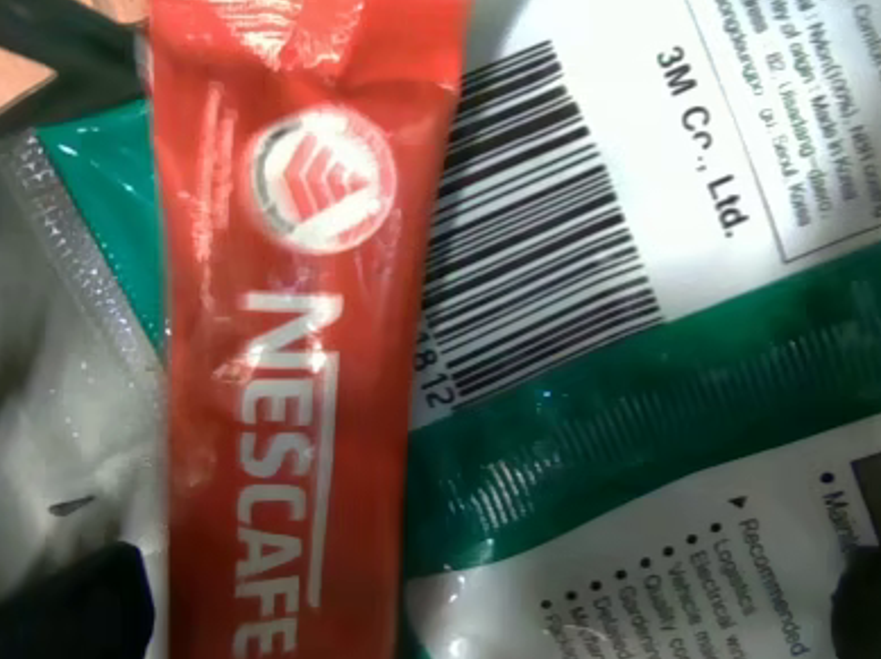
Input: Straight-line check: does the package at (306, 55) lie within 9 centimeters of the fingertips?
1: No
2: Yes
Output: 2
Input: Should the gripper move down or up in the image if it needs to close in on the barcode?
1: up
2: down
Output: 1
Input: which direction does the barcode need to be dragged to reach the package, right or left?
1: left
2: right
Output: 1
